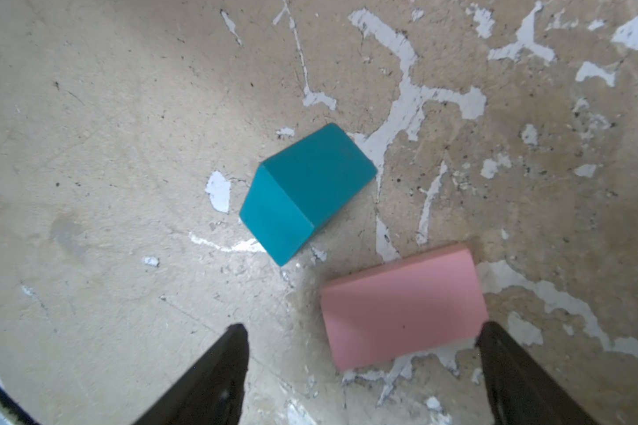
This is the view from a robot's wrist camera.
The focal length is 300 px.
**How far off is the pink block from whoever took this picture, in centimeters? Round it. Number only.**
11

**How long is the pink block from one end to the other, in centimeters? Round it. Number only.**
6

